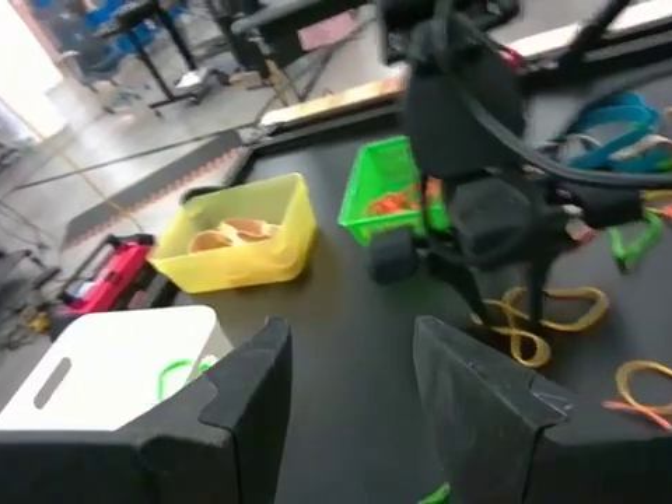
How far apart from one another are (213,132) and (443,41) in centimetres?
363.0

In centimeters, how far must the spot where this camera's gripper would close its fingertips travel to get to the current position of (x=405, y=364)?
28.2

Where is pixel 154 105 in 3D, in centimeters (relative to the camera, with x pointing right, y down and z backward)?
(-186.1, -149.9, -455.0)

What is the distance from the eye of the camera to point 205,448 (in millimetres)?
47

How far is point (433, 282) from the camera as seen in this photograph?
434 mm

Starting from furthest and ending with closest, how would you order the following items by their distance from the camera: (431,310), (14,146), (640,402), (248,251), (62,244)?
(14,146) → (62,244) → (248,251) → (431,310) → (640,402)

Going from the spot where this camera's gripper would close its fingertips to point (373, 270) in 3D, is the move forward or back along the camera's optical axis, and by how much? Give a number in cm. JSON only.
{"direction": "forward", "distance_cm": 22.8}

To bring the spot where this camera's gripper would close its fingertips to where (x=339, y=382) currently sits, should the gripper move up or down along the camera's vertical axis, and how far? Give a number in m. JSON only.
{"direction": "down", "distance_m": 0.092}

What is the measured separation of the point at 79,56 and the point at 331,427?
5.735m

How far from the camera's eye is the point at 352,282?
0.476m

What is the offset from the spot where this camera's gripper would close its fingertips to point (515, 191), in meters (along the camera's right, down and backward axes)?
(0.101, -0.056, -0.162)

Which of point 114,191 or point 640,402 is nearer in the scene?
point 640,402

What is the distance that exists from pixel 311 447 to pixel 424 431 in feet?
0.294

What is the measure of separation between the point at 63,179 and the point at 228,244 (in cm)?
447.8

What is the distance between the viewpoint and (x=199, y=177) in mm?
3040

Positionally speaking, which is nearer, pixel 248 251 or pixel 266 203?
pixel 248 251

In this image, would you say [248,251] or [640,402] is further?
[248,251]

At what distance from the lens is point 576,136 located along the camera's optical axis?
50.1cm

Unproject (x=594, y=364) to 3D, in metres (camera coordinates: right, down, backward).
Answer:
(0.178, 0.078, -0.320)

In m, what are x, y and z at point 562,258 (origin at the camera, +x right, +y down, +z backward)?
(0.194, 0.005, -0.398)

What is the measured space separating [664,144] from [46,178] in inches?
202.34

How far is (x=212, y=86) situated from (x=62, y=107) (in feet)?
7.009

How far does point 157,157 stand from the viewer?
3.660m

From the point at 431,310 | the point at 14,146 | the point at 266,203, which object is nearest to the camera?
the point at 431,310

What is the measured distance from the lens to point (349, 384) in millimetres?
383

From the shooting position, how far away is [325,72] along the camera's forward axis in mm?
3633

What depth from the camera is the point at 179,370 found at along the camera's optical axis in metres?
0.458
